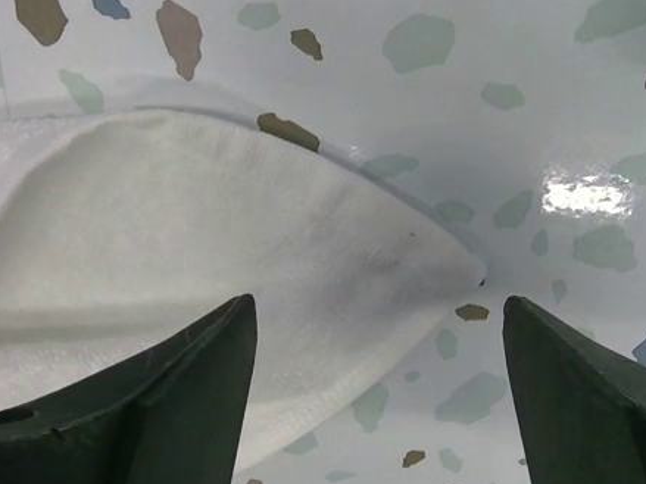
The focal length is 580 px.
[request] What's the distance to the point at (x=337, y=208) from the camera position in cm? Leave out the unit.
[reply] 17.5
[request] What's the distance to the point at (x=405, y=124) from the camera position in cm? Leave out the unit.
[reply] 16.2
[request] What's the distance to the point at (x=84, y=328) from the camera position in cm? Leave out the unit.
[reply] 20.9
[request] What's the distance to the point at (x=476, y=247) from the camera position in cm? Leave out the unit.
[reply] 17.3
